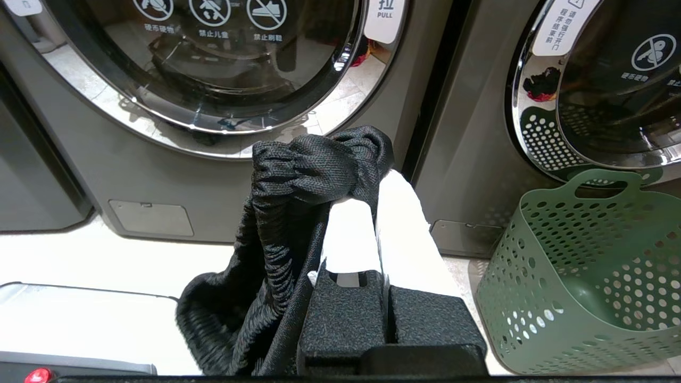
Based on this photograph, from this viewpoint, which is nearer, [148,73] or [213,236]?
[148,73]

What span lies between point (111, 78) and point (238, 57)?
0.194m

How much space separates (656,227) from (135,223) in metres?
1.127

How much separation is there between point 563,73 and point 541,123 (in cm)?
8.9

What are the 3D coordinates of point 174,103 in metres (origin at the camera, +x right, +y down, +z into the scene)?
(-0.269, -0.142, 0.564)

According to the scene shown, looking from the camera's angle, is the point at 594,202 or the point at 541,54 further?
the point at 594,202

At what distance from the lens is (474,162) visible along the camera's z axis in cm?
66.2

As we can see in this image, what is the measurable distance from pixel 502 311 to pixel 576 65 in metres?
0.460

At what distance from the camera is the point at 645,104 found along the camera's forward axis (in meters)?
0.563

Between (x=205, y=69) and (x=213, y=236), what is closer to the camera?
(x=205, y=69)

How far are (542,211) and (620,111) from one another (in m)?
0.219

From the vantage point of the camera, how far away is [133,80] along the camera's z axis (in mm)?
533

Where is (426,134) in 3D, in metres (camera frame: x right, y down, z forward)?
(0.170, -0.112, 0.685)

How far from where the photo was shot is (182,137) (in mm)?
599

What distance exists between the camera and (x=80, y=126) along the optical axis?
0.591 metres

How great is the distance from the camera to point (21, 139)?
65.0cm

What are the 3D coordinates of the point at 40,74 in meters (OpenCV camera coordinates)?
(-0.450, -0.175, 0.521)

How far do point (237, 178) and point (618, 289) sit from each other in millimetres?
892

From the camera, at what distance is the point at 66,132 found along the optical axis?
1.977ft

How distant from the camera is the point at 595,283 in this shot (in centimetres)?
84.3

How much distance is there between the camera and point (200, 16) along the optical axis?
0.474 m
